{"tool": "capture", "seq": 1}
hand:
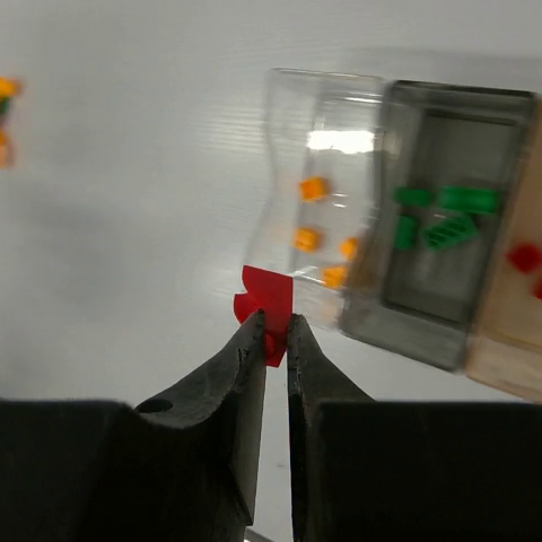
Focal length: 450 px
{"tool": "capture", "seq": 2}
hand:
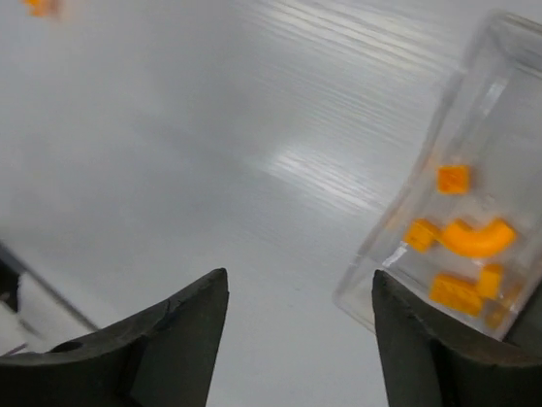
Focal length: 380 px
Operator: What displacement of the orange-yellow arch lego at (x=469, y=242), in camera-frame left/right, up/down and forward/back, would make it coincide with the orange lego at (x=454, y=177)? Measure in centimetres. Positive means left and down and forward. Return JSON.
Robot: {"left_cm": 1.2, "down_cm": -3.7, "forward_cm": -0.7}
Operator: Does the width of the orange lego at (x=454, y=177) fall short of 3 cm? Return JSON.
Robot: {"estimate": true}
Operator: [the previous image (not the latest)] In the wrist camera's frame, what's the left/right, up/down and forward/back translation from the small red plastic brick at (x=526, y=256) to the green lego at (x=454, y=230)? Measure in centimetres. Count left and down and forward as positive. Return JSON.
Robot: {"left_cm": 4.3, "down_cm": -1.8, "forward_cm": 1.1}
